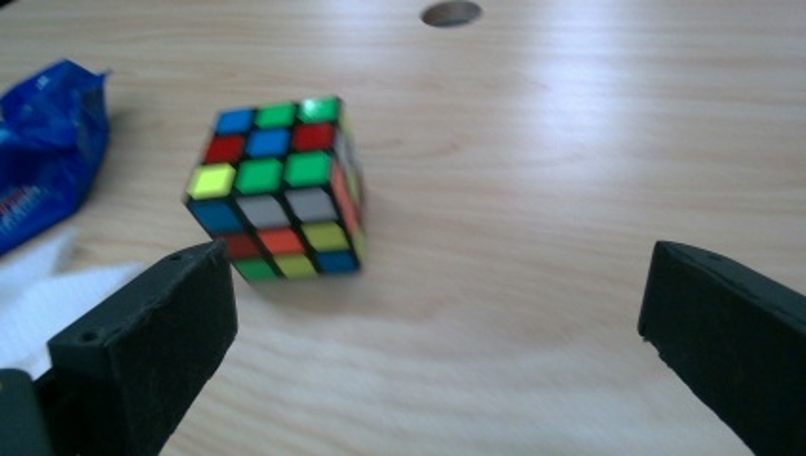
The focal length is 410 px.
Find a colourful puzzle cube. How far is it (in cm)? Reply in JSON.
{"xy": [272, 200], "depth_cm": 15.5}
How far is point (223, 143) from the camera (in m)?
0.172
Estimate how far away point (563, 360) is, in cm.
15.2
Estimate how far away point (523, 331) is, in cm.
16.1
